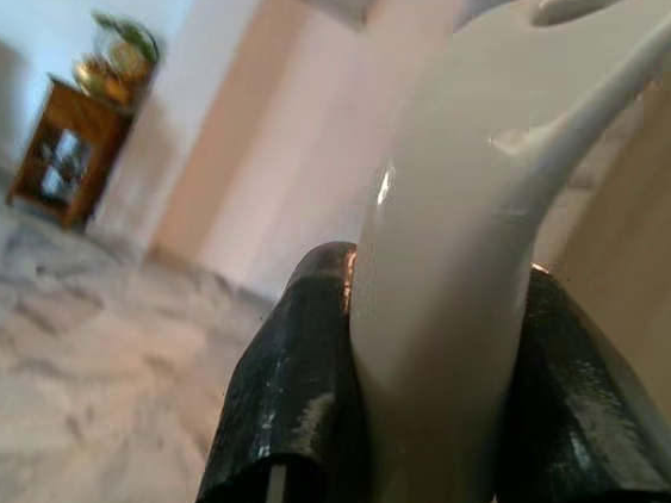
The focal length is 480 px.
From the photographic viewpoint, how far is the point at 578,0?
64 mm

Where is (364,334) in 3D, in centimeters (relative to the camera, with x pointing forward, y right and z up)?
(5.9, 0.3, -1.0)

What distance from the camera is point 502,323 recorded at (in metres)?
0.055

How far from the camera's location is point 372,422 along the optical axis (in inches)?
2.36

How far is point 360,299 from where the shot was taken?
0.060 metres

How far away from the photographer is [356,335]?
0.060m

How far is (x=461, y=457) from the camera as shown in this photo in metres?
0.060

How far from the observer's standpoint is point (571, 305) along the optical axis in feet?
0.216

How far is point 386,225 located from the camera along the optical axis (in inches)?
2.23

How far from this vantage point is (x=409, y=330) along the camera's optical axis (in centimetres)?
5.5

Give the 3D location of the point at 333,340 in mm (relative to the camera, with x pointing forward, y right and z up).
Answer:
(60, 0, -11)

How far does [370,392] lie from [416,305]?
0.013m

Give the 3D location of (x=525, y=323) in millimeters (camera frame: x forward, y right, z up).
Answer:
(62, 25, -9)
